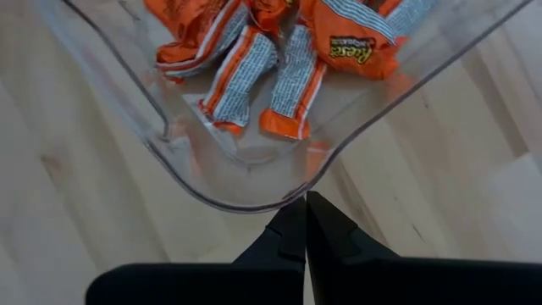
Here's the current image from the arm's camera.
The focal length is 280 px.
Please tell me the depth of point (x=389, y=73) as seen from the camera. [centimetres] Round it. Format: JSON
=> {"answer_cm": 19}
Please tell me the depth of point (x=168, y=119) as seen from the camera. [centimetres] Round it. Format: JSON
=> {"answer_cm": 19}
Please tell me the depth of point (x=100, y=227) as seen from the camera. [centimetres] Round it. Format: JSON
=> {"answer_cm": 19}
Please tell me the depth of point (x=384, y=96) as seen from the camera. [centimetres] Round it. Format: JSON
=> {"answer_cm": 20}
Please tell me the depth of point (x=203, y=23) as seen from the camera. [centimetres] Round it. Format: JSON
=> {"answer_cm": 17}
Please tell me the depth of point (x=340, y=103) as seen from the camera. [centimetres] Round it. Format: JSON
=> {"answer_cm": 20}
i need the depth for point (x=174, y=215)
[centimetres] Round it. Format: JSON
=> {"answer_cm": 19}
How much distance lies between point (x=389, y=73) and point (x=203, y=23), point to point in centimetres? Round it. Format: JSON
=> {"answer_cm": 13}
